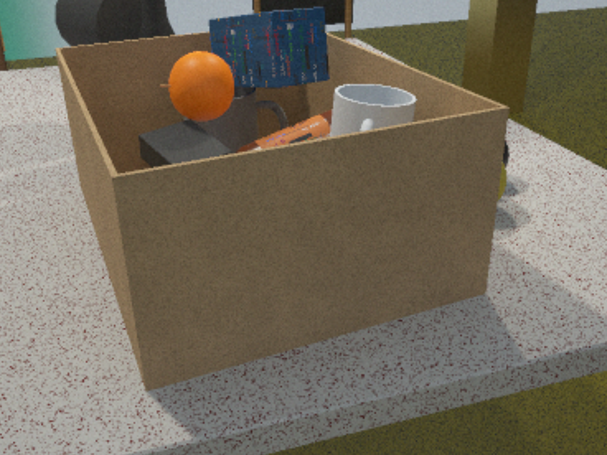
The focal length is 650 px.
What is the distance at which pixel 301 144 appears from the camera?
439 mm

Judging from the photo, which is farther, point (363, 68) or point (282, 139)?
point (363, 68)

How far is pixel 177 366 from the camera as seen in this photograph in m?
0.478

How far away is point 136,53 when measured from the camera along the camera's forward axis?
754 mm

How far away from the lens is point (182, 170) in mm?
412

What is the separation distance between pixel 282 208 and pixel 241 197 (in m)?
0.033

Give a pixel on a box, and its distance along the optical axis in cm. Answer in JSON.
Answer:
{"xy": [272, 46], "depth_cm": 64.5}

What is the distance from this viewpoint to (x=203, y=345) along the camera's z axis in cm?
47.9

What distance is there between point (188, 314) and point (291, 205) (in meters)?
0.106

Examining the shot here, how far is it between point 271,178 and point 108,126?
16.06 inches

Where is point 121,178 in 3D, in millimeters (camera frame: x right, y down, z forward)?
(-112, -30, 398)

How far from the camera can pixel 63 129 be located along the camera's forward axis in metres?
0.986

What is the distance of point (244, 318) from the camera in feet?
1.588

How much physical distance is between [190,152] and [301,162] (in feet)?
0.618

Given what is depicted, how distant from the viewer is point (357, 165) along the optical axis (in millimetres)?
466

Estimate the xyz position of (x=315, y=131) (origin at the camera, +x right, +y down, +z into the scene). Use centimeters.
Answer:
(1.2, -9.5, 63.5)
